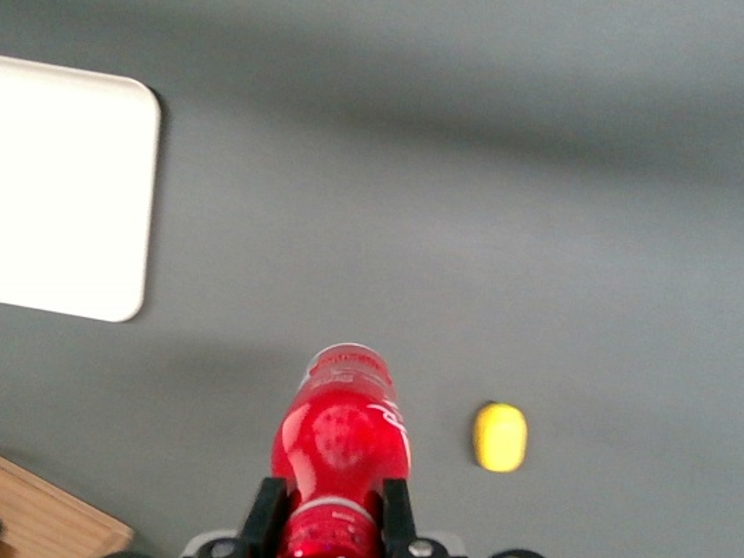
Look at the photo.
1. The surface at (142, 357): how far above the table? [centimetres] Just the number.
0.0
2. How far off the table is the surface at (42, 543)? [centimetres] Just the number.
9.1
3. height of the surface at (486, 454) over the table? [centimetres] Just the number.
4.0
